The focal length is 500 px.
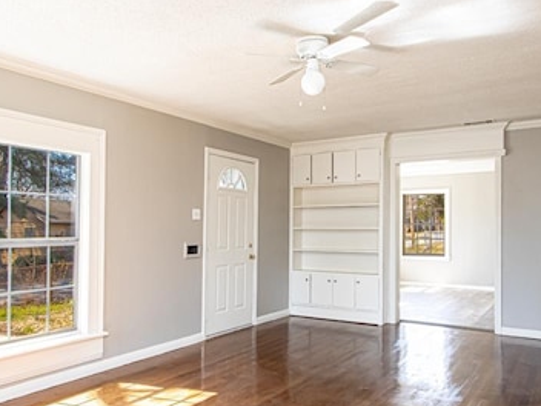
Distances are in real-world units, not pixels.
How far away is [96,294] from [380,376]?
252 cm

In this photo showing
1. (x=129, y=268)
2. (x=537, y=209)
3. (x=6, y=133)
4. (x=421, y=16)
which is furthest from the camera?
(x=537, y=209)

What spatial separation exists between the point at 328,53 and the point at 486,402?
2.70 m

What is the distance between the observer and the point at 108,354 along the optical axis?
168 inches

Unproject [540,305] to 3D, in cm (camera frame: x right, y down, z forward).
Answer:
(301, 115, 564)

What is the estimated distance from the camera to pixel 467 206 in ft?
34.5

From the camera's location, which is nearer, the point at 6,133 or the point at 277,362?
the point at 6,133

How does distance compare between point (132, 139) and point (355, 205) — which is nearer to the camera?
point (132, 139)

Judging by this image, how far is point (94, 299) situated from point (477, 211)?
8512mm

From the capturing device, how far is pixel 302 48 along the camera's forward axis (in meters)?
3.19

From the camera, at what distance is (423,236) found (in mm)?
11099

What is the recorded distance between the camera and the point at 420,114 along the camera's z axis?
5.40 metres

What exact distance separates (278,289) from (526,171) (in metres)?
3.35

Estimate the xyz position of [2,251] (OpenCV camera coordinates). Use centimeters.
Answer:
(-199, 36, 359)

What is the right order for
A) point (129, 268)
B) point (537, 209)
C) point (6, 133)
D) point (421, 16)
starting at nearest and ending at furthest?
point (421, 16), point (6, 133), point (129, 268), point (537, 209)

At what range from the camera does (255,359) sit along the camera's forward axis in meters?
4.67

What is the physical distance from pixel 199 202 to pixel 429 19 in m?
3.17

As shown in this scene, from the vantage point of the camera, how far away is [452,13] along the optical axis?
287cm

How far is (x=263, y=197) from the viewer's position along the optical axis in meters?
6.50

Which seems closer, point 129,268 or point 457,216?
point 129,268

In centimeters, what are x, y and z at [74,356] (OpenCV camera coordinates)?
(-162, 126, 397)

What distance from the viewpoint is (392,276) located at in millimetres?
6536

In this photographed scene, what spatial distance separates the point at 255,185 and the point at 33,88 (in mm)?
3105
